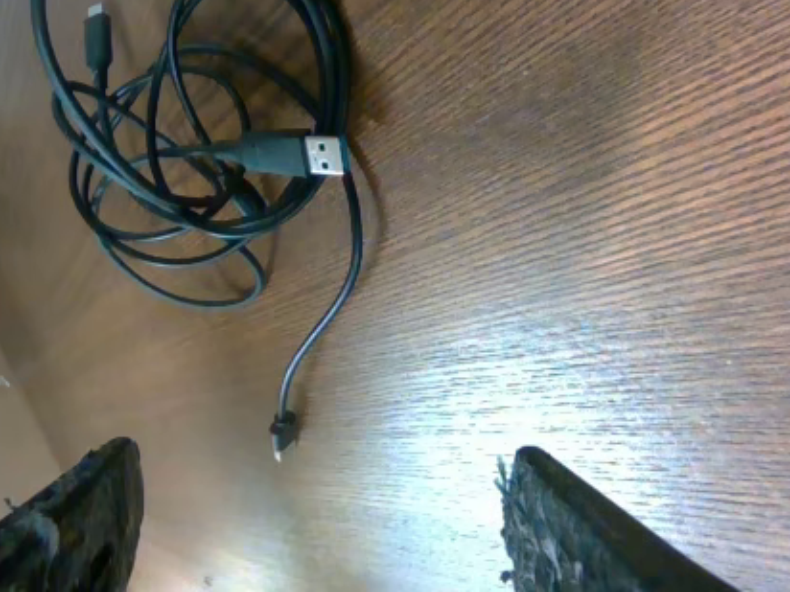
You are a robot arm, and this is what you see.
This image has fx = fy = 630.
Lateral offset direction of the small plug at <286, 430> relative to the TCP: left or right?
The lateral correction needed for the small plug at <286, 430> is to the left.
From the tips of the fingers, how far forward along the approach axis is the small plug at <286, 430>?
The approach-axis offset between the TCP and the small plug at <286, 430> is 16.4cm.
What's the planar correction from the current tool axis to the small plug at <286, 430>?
To center the small plug at <286, 430> on the tool axis, the gripper moves 2.2cm left and 13.4cm down.
